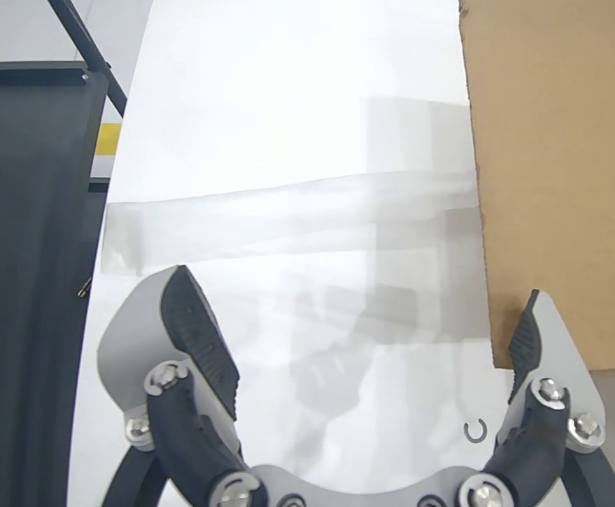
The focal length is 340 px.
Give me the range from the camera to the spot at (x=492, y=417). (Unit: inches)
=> 8.9 inches
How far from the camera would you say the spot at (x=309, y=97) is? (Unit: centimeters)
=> 31.2 centimeters
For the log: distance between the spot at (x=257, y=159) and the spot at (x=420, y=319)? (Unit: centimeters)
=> 18.7 centimeters
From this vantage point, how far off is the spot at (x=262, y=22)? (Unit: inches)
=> 13.3 inches
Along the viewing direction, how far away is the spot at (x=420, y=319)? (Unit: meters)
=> 0.250 meters
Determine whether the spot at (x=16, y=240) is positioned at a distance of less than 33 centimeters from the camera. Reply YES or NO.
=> NO
